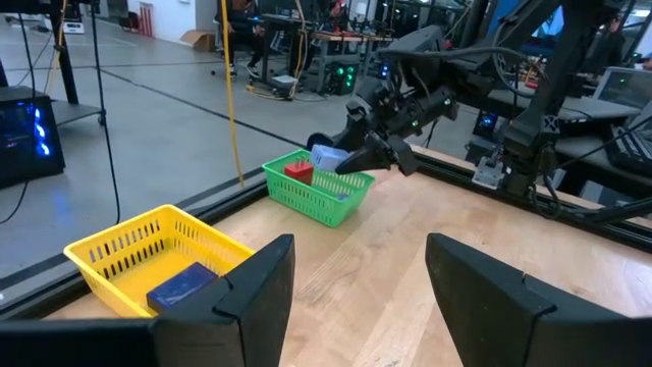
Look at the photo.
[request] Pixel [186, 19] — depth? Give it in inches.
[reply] Its depth is about 223.8 inches.
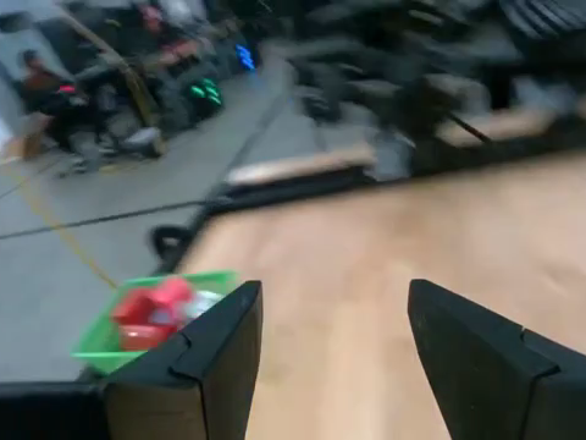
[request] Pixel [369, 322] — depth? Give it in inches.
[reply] Its depth is about 15.4 inches.
